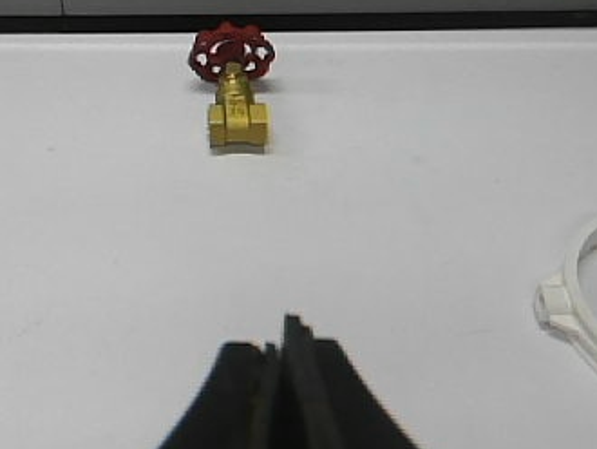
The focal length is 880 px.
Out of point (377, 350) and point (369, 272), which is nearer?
point (377, 350)

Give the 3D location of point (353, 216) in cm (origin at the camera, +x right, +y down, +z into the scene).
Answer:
(3.0, -0.4, 48.4)

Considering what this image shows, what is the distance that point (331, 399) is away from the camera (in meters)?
0.10

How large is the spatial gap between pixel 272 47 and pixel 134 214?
0.461 ft

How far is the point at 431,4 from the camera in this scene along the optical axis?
611 millimetres

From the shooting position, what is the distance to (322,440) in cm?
9.2

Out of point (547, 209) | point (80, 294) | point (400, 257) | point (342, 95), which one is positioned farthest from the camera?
point (342, 95)

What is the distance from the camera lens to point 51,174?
49.0 centimetres

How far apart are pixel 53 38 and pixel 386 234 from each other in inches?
10.47

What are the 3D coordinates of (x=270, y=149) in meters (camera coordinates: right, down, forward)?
(-0.016, -0.044, 0.519)

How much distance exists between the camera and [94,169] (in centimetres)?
49.6

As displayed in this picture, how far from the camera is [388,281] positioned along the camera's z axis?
1.485 feet

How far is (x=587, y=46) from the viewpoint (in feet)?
2.01

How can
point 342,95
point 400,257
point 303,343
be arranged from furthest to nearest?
point 342,95
point 400,257
point 303,343

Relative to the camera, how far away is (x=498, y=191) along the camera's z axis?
1.662ft

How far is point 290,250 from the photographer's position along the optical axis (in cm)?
46.3

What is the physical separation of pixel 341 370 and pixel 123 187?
389 mm

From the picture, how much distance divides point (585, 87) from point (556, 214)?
126 millimetres

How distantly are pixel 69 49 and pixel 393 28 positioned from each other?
8.70 inches

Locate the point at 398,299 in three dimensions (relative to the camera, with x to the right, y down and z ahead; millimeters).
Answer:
(50, 37, 445)

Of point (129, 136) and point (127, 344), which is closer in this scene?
point (127, 344)

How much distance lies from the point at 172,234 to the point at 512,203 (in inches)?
7.47

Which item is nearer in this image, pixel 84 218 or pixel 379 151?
pixel 84 218
